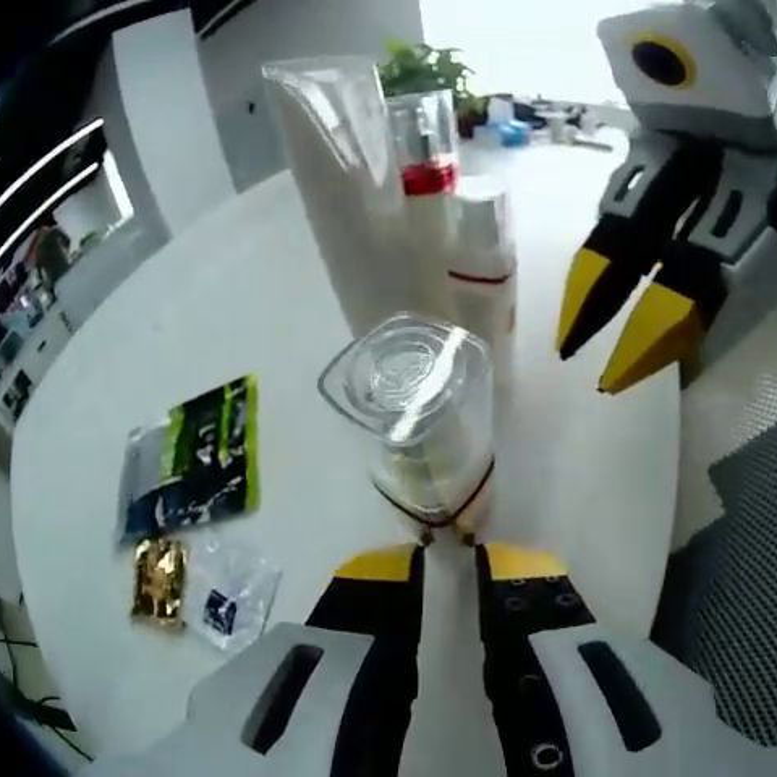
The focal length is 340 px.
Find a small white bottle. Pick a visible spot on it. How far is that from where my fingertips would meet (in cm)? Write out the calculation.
Where the fingertips would meet: at (431, 530), depth ≈ 12.4 cm
Small white bottle: at (481, 266), depth ≈ 14.0 cm
Forward = object depth - fingertip depth = 14.0 - 12.4 = 1.6 cm
Right of the fingertips ≈ 2.1 cm
Down from the fingertips ≈ -10.8 cm
Straight-line distance = sqrt(forward^2 + right^2 + down^2) = sqrt(1.6^2 + 2.1^2 + (-10.8)^2) = 11.1 cm
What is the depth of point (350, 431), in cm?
20.3
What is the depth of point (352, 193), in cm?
9.1
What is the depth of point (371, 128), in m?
0.091
